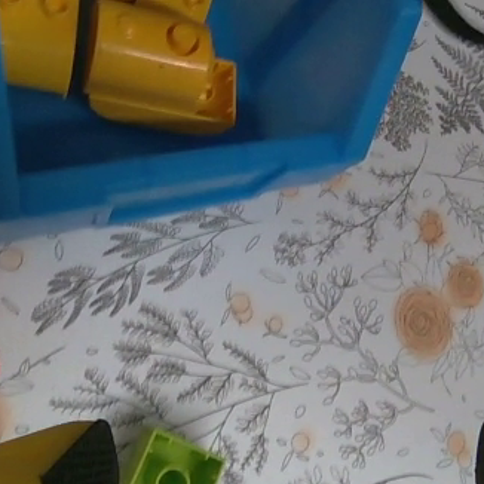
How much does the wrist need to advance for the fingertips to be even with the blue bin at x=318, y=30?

approximately 19.4 cm

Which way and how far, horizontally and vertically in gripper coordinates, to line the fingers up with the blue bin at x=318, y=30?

right by 1.2 cm; up by 4.3 cm

